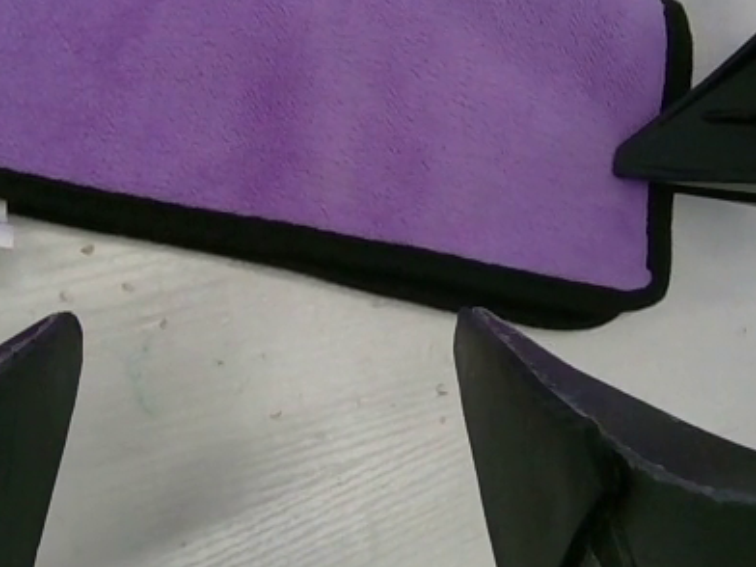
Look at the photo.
the small soft purple towel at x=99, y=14 along-axis offset from fingertips: 121 mm.
the small soft purple towel left-right relation to gripper: Left.
